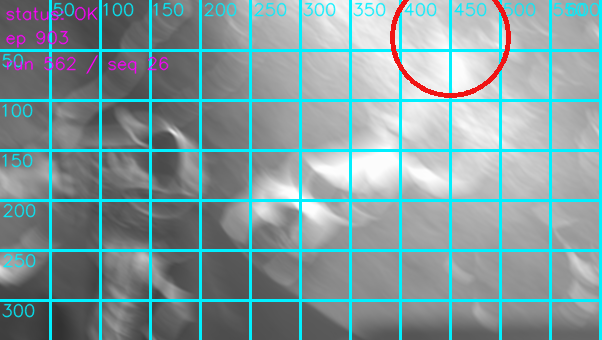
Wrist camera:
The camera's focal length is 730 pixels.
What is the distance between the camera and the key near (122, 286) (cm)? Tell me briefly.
Approximately 15.1 cm.

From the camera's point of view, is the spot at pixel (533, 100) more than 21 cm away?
nope

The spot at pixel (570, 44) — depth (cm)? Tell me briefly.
About 15.4 cm.

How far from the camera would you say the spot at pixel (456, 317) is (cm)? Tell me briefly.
I'd say 16.6 cm.

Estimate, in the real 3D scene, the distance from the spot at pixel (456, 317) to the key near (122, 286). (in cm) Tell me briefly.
Just about 7.1 cm.

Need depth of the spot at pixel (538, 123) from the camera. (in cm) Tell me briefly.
It's 15.7 cm away.

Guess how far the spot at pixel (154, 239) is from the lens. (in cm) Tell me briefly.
That's 14.9 cm.

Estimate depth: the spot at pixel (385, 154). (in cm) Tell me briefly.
Depth: 15.4 cm.

